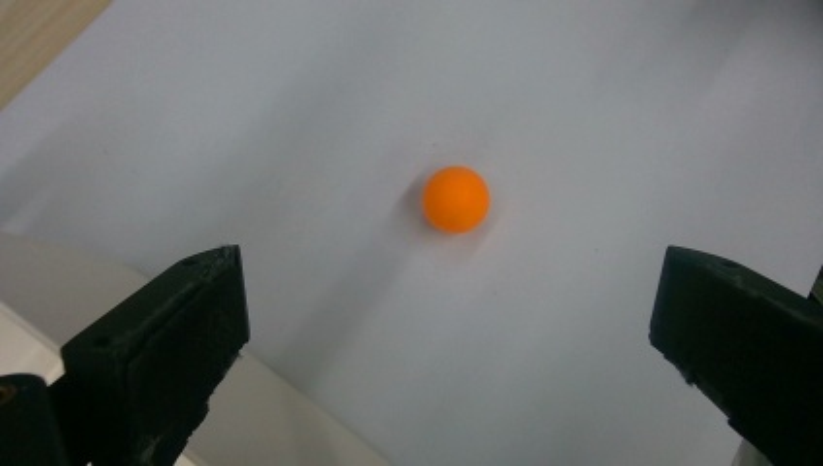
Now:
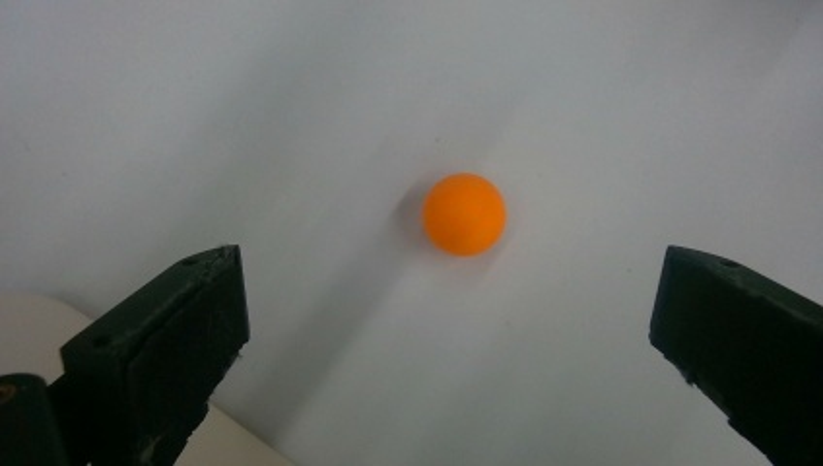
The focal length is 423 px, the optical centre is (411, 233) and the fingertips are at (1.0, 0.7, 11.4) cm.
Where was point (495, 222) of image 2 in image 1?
[482, 207]
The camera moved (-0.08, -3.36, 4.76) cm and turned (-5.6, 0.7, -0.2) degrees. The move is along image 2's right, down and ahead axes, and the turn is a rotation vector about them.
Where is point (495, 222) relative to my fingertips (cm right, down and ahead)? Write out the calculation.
Same point in image 1: (482, 207)
Lens distortion: small
With the camera's turn undone = (482, 207) rotated by (5.6, -0.7, 0.2) degrees = (478, 165)
Parallax in y = 165 − 222 = -57 px
Pixels from centre = 165 − 233 = -68 px
Depth = (focal length × move down − pixels from centre × move ahead) ÷ parallax = (423 × (-3.36) − (-68) × 4.76) ÷ (-57) = (-1421.28 − (-323.68)) ÷ (-57) = -1097.6 ÷ (-57) = 19.3 cm
Right of the camera = (x − centre x) × depth ÷ focal length = (495 − 411) × 19.3 ÷ 423 = 3.8 cm
Down from the camera = (y − centre y) × depth ÷ focal length = (222 − 233) × 19.3 ÷ 423 = -0.5 cm
Offset = (right, down, depth) − fingertips = (3.8, -0.5, 19.3) − (1.0, 0.7, 11.4) = (2.8, -1.2, 7.9) cm
Between the fingers? no
